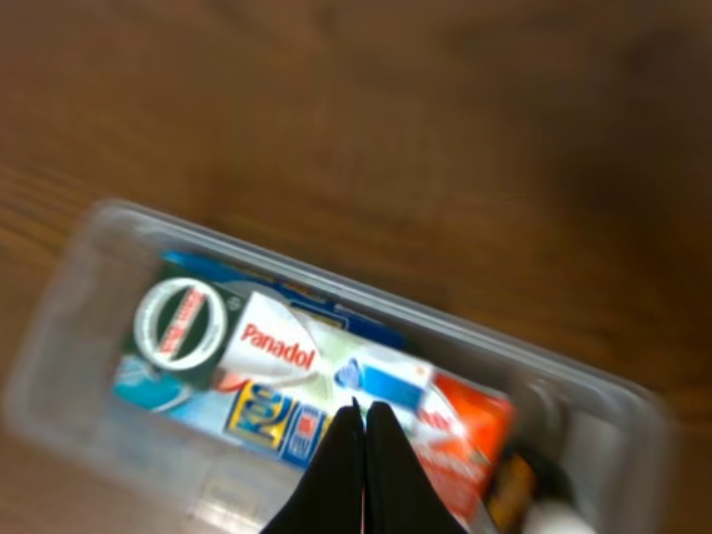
point 626,229 depth (from camera) - 328 millimetres
point 691,289 range from camera - 318 millimetres
point 380,333 or point 399,146 farther away - point 399,146
real distance point 172,503 to point 691,289 - 383 millimetres
point 565,155 depth value - 340 millimetres
viewer distance to point 200,424 - 303 millimetres
point 172,503 camera depth - 333 millimetres
Euclidean point 380,333–point 626,229 - 186 millimetres
